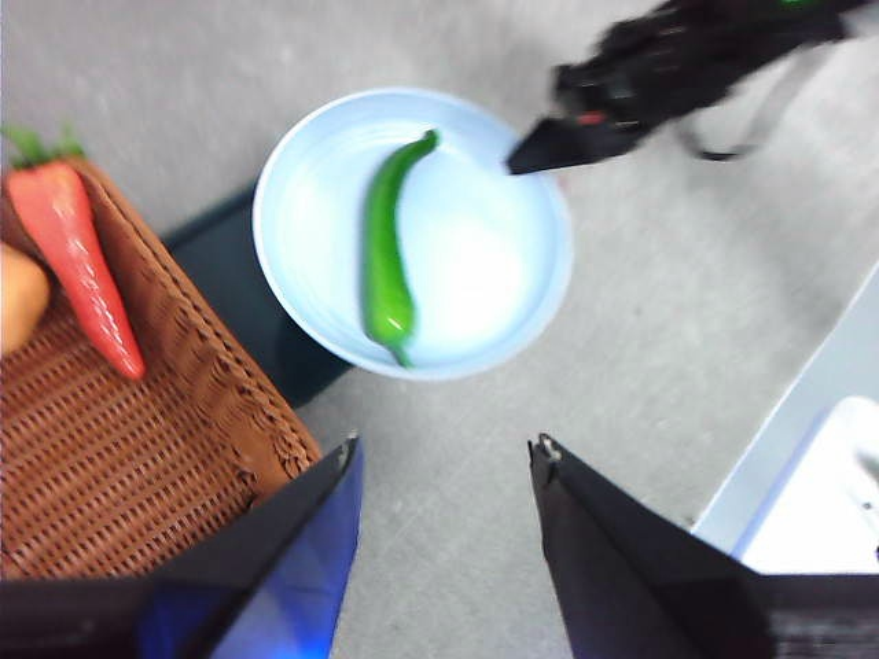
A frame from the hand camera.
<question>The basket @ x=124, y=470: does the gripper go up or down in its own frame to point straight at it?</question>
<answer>Go down.</answer>
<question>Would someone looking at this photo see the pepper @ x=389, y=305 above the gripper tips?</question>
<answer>Yes.</answer>
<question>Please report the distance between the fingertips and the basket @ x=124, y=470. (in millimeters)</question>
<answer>About 326 mm straight-line.</answer>
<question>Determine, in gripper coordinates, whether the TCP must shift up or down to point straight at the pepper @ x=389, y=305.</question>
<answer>Go down.</answer>
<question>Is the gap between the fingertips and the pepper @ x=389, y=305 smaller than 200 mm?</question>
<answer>No</answer>
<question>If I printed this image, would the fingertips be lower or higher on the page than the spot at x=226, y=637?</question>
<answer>The fingertips are higher in the image.</answer>
